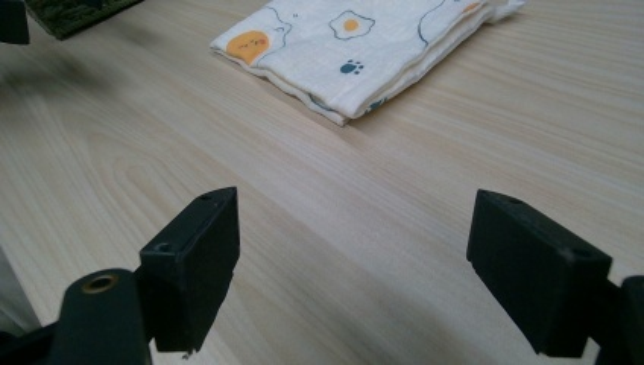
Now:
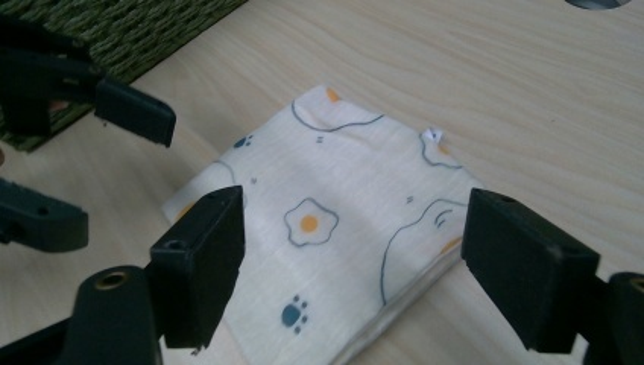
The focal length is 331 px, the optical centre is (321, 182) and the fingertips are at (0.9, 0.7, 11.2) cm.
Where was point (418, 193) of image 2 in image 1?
out of view
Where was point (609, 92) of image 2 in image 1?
out of view
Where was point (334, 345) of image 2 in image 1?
[390, 70]
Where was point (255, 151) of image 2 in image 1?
out of view
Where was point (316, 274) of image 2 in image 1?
[363, 48]
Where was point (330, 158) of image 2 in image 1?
out of view
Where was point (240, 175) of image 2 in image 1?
[284, 14]
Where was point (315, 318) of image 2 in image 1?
[369, 65]
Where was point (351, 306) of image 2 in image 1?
[398, 52]
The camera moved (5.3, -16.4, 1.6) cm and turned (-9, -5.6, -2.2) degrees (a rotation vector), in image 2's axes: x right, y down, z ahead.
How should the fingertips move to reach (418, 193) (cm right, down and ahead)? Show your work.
Same point in image 1: out of view, so can't triangulate
Depth by eye ≈ 17.5 cm
Right of the camera = (x − centre x) × depth ÷ focal length = (418 − 321) × 17.5 ÷ 331 = 5.1 cm
Down from the camera = (y − centre y) × depth ÷ focal length = (193 − 182) × 17.5 ÷ 331 = 0.6 cm
From the fingertips = (right, down, depth) − fingertips = (5.1, 0.6, 17.5) − (0.9, 0.7, 11.2) = (4.2, -0.1, 6.3) cm
Would closing now pinch that exact spot? no
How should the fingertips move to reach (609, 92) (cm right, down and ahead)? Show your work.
Same point in image 1: out of view, so can't triangulate
Depth by eye ≈ 20.5 cm
Right of the camera ≈ 18.0 cm
Down from the camera ≈ -5.6 cm
From the fingertips = (right, down, depth) − fingertips = (18.0, -5.6, 20.5) − (0.9, 0.7, 11.2) = (17.1, -6.3, 9.3) cm
Would closing now pinch that exact spot? no
